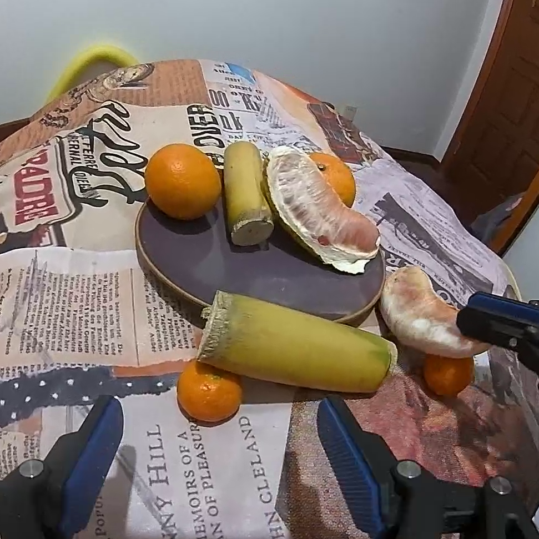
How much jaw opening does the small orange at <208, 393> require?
about 3.3cm
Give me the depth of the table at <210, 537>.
about 12.7cm
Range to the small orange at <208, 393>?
about 16.0cm
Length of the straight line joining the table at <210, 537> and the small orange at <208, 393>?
about 6.9cm
